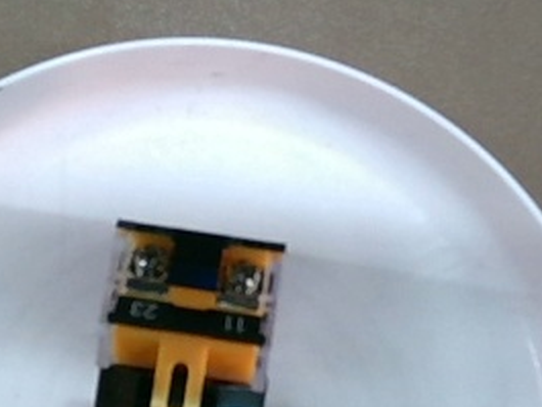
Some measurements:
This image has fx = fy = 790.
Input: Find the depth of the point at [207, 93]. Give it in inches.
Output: 6.8 inches.
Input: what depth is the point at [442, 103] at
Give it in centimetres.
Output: 18.8 centimetres.
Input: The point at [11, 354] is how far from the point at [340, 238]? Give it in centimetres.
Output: 8.0 centimetres.
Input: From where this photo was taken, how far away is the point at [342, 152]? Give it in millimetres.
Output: 176 millimetres.
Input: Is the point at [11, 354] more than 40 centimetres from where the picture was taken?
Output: No.
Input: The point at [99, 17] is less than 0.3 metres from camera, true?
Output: Yes.
